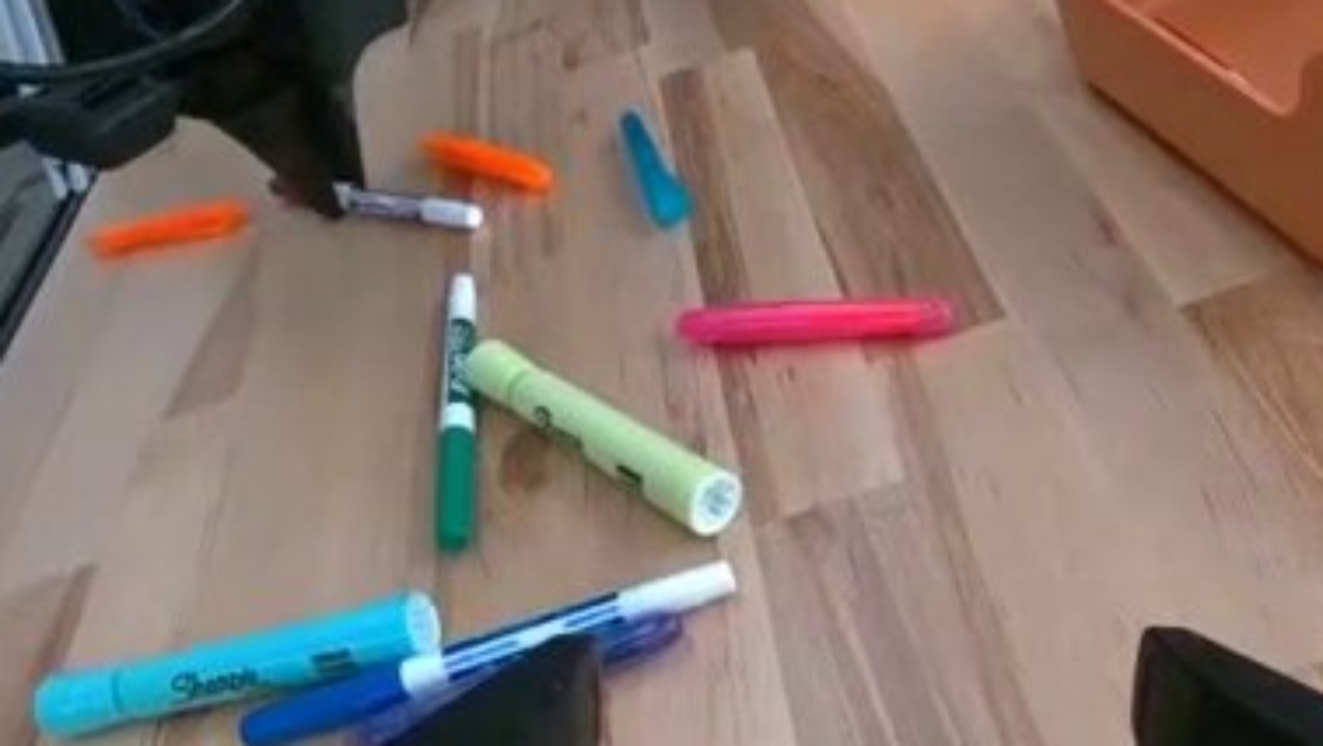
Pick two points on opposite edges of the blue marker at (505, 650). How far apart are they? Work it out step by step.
Physical size ≈ 13.8 cm
Edges: (242, 736), (734, 577)
Size in the image = sqrt((734 - 242)^2 + (736 - 577)^2) = 517 px
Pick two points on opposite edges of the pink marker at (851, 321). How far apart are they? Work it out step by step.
Physical size ≈ 8.6 cm
Edges: (680, 326), (949, 319)
Size in the image = sqrt((949 - 680)^2 + (326 - 319)^2) = 269 px
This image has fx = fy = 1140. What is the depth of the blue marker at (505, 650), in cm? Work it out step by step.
Depth = focal length * physical size / size in the image = 1140 * 13.8 / 517 = 30.4 cm
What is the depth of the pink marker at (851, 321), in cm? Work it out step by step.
Depth = focal length * physical size / size in the image = 1140 * 8.6 / 269 = 36.4 cm
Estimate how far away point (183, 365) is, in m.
0.46
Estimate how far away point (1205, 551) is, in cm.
26.6
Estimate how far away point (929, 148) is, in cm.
41.2
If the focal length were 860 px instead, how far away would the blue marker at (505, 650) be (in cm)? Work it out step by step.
Depth = focal length * physical size / size in the image = 860 * 13.8 / 517 = 23.0 cm
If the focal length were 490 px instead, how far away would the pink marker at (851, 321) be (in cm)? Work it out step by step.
Depth = focal length * physical size / size in the image = 490 * 8.6 / 269 = 15.7 cm
